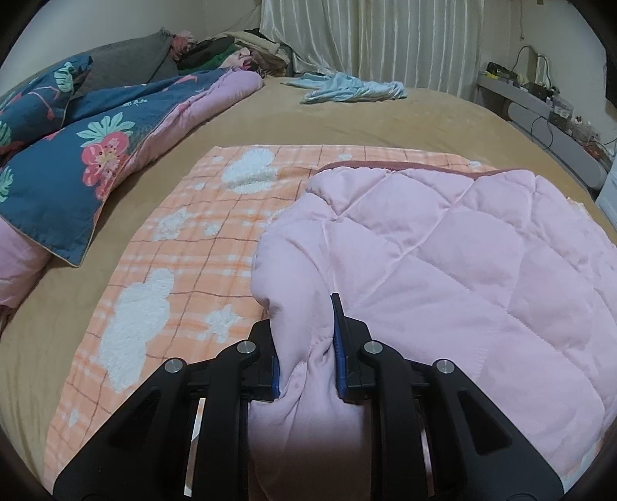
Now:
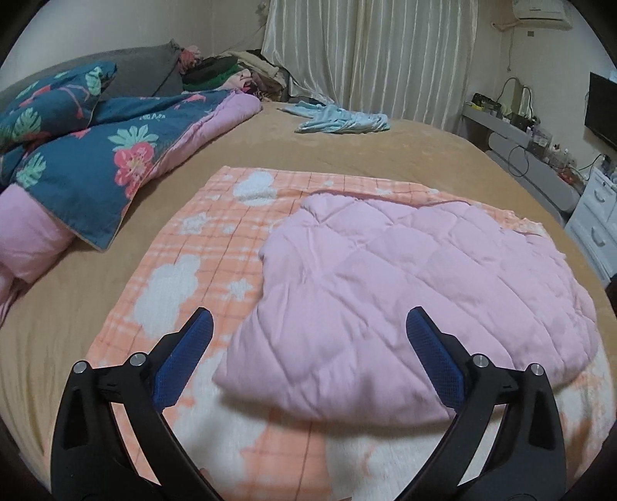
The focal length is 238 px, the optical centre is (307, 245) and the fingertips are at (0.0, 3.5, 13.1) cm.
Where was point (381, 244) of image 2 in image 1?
[442, 245]
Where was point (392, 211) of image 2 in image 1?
[444, 185]
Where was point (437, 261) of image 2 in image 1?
[534, 276]
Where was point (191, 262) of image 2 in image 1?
[163, 279]
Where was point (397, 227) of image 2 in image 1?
[459, 212]
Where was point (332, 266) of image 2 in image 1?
[366, 293]
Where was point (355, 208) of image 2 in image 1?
[389, 185]
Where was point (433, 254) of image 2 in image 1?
[524, 263]
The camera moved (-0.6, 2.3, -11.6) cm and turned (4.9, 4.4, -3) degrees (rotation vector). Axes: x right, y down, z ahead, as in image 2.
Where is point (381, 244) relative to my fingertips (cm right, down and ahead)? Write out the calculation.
Match in image 1: (442, 245)
Lens distortion: too large to triangulate
Depth by eye ≈ 25.0 cm
Right of the camera ≈ 8.0 cm
Down from the camera ≈ -0.2 cm
Offset = (right, down, depth) - fingertips = (8.0, -0.2, 25.0) - (0.0, 3.5, 13.1) = (8.0, -3.7, 11.9) cm
Would the fingertips close on that exact spot? no
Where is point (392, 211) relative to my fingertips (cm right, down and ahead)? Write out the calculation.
Match in image 1: (444, 185)
Lens distortion: too large to triangulate
Depth by eye ≈ 30.8 cm
Right of the camera ≈ 11.5 cm
Down from the camera ≈ -4.6 cm
Offset = (right, down, depth) - fingertips = (11.5, -4.6, 30.8) - (0.0, 3.5, 13.1) = (11.5, -8.1, 17.7) cm
Would the fingertips close on that exact spot? no
